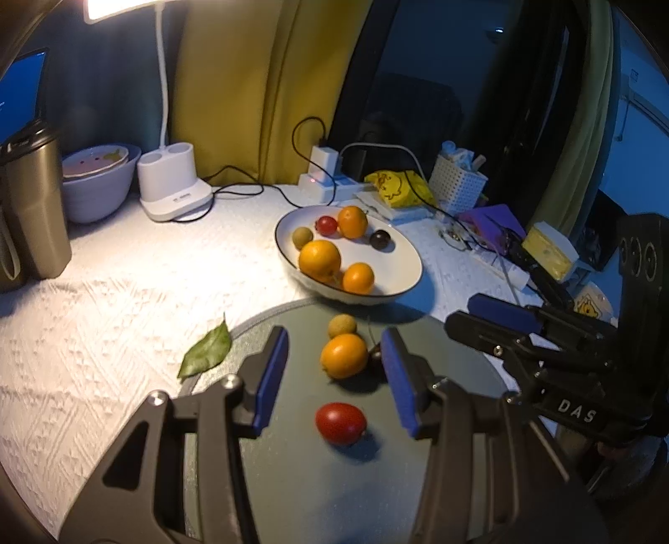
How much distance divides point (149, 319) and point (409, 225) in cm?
41.4

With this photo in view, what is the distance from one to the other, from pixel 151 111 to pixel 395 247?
1.295ft

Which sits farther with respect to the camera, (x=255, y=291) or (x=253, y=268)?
(x=253, y=268)

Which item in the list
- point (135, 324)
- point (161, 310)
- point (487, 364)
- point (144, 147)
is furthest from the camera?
point (144, 147)

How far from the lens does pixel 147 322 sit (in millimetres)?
177

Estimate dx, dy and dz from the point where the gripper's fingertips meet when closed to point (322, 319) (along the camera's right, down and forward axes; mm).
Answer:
(-10, 11, 106)

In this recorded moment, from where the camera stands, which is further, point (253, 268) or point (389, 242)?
point (389, 242)

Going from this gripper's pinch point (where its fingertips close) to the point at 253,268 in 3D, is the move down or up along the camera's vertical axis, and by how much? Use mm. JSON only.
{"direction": "up", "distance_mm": 36}

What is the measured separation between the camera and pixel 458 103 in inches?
22.97

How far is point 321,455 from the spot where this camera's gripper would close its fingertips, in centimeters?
9.2

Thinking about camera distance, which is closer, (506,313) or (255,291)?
(506,313)

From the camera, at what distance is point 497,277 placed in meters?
0.383

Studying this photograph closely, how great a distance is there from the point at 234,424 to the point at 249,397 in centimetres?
1.1

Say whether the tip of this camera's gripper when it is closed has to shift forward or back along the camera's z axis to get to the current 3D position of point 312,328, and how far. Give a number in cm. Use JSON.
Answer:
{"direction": "forward", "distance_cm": 9.5}

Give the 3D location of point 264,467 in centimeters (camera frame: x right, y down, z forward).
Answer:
(-4.4, 12.8, 12.5)

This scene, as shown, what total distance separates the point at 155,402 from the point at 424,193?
0.479 m

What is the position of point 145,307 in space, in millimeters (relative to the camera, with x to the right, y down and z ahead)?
(-172, 34, 187)

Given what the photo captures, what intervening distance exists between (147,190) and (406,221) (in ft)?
1.403

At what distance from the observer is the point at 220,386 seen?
0.073 meters

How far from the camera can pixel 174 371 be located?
0.156 m

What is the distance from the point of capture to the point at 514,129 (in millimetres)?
743

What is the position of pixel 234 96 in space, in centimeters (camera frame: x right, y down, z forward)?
(-14.2, -25.0, 28.7)

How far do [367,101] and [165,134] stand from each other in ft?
1.294

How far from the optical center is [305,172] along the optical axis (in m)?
0.445

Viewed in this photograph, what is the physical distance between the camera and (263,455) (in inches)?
5.16

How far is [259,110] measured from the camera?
319mm

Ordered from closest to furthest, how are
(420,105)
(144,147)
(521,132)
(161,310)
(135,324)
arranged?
(135,324) < (161,310) < (144,147) < (420,105) < (521,132)
